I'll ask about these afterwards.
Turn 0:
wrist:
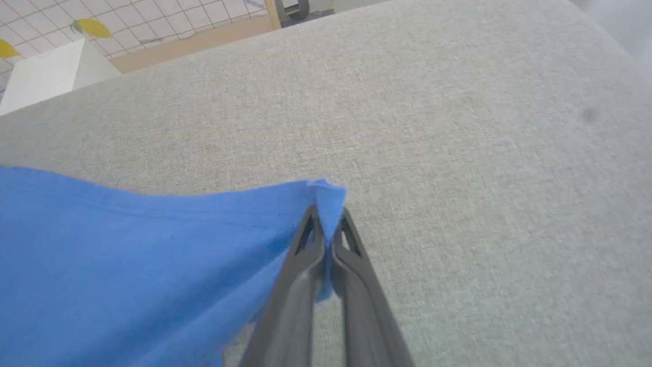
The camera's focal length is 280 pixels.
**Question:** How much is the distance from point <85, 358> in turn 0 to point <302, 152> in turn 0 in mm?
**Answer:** Approximately 177 mm.

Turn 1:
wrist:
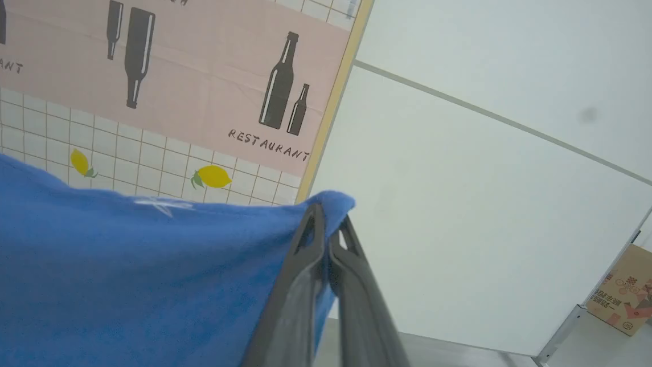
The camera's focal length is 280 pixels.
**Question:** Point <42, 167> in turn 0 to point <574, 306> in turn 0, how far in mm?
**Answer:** Around 393 mm.

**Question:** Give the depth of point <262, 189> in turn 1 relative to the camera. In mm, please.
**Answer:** Estimated at 633 mm.

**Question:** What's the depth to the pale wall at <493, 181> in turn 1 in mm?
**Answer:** The pale wall at <493, 181> in turn 1 sits about 851 mm away.

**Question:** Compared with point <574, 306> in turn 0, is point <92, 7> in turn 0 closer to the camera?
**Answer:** no

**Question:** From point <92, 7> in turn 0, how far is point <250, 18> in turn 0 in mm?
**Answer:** Estimated: 361 mm.

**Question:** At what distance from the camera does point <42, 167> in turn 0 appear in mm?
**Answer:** Roughly 224 mm.

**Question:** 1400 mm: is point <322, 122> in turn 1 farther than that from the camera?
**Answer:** no

